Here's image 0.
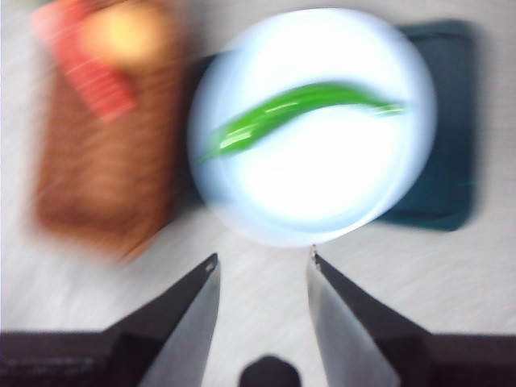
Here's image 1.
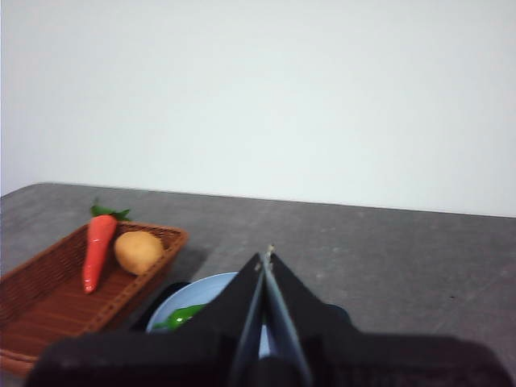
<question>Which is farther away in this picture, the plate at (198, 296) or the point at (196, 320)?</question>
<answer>That's the plate at (198, 296).</answer>
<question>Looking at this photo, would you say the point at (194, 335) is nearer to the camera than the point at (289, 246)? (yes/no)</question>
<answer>Yes</answer>
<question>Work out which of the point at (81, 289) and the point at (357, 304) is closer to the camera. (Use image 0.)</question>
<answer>The point at (357, 304) sits closer.</answer>
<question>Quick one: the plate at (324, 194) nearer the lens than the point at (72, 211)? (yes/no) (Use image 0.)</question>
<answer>Yes</answer>
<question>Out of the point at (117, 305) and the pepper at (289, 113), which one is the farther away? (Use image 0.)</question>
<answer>The point at (117, 305) lies farther out.</answer>
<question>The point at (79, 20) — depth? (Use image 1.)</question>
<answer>I'd estimate 0.787 metres.</answer>
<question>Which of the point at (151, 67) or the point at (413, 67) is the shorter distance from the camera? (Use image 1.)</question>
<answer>The point at (413, 67) is in front.</answer>
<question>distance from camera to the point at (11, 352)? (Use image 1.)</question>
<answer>Approximately 0.365 metres.</answer>
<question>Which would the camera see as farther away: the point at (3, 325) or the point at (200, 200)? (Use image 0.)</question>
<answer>The point at (3, 325) is more distant.</answer>
